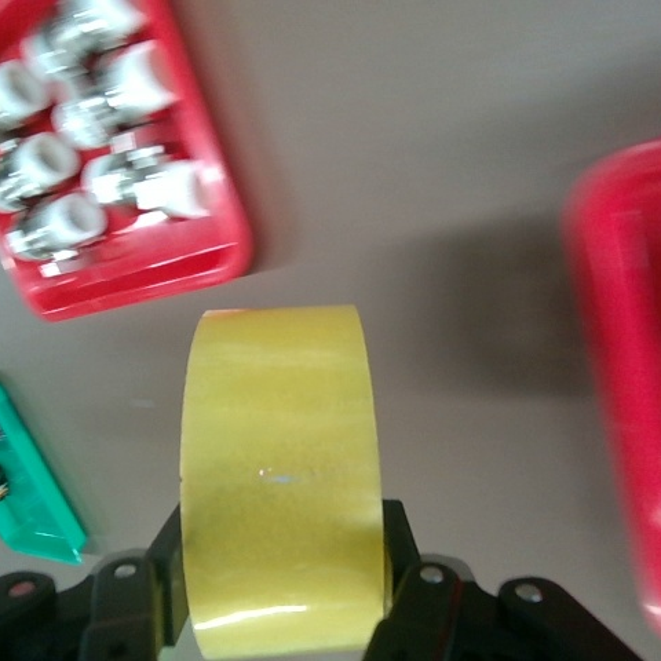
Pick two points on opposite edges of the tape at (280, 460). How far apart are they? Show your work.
True span ≈ 5.0 cm
Edges: (182, 487), (379, 476)
Span in the image = √((379 - 182)² + (487 - 476)²) = 197 px
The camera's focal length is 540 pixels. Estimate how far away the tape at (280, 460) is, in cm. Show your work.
Depth = focal length × true span / span in the image = 540 × 5.0 / 197 = 13.7 cm
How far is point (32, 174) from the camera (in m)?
0.450
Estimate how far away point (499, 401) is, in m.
0.374
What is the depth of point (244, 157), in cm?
39.4
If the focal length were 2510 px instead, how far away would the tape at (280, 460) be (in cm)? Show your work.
Depth = focal length × true span / span in the image = 2510 × 5.0 / 197 = 63.7 cm
